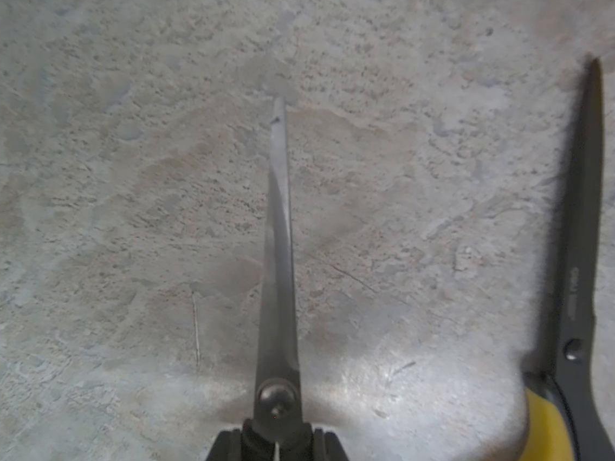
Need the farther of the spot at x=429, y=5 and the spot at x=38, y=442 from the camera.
spot at x=38, y=442
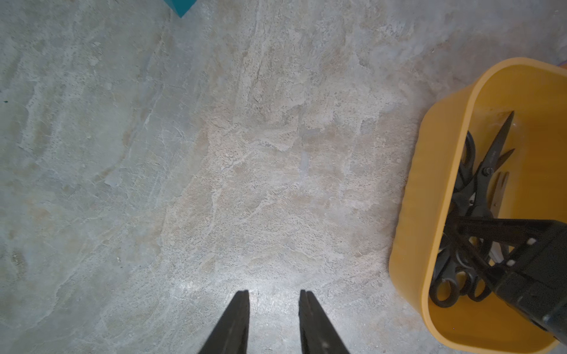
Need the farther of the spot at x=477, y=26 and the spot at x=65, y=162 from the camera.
spot at x=477, y=26
